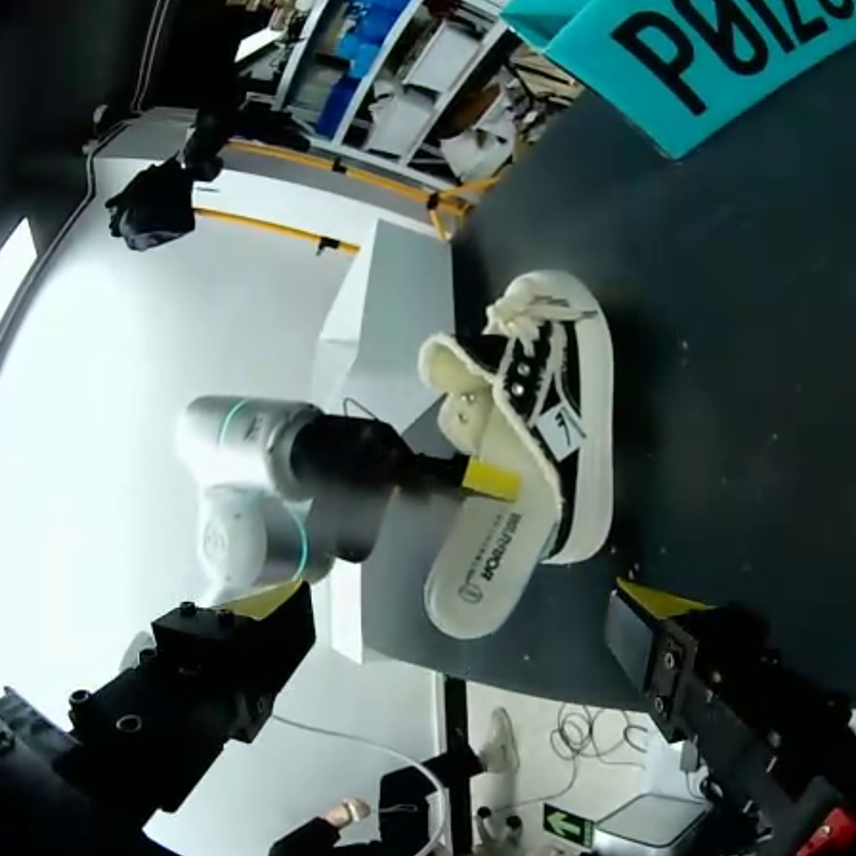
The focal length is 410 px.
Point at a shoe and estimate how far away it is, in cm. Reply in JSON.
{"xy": [534, 375], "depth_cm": 27.9}
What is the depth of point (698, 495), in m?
0.225
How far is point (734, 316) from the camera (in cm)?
21.3
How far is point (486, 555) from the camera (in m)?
0.269
